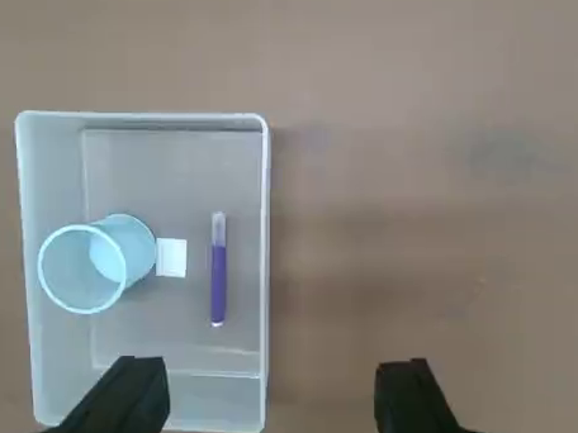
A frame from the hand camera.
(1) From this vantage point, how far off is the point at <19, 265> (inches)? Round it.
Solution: 24 inches or so.
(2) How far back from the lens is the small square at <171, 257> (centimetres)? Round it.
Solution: Maybe 58 centimetres.
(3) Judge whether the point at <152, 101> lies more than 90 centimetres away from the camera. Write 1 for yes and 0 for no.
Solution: 0
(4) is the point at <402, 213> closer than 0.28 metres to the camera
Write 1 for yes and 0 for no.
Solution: 0
